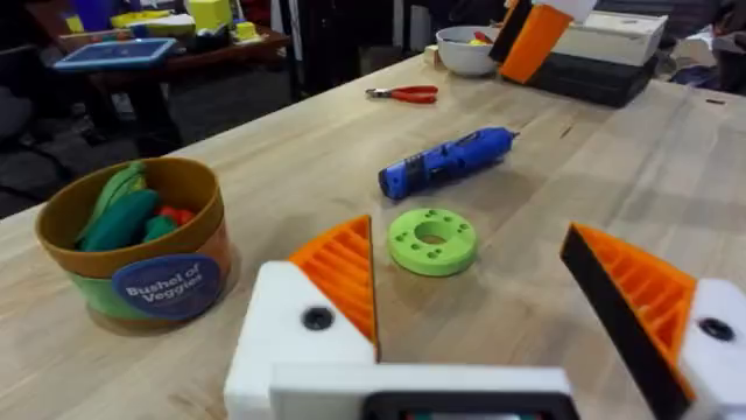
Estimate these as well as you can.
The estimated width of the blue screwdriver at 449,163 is five centimetres.
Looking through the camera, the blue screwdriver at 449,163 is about fifty-two centimetres away.
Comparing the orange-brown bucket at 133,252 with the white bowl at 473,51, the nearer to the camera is the orange-brown bucket.
